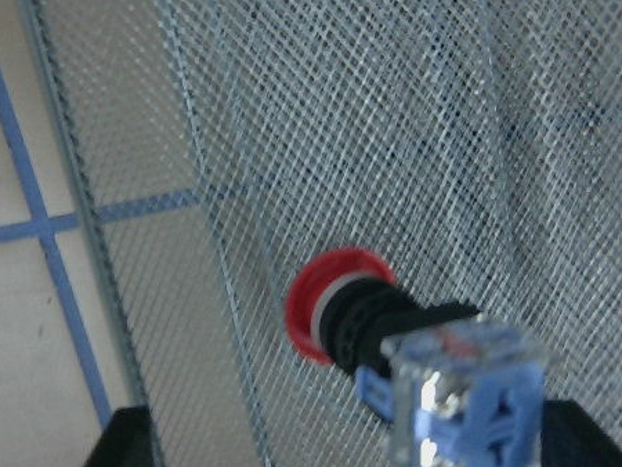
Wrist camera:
Gripper vs the red cap at [336, 263] in the camera picture: move up or move down to point straight at it? up
How far forward of the tool tip is the red cap at [336, 263], along the tool axis? Roughly is fine. Say it as you would aloud. thirteen centimetres
